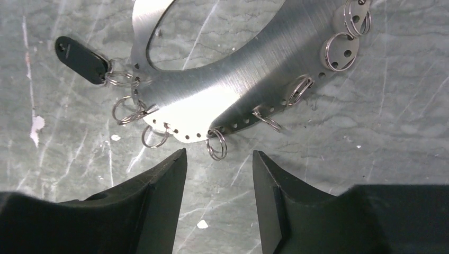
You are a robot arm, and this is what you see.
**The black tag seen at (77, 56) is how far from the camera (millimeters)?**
about 177 mm

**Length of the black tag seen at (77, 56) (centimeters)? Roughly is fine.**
about 5 cm

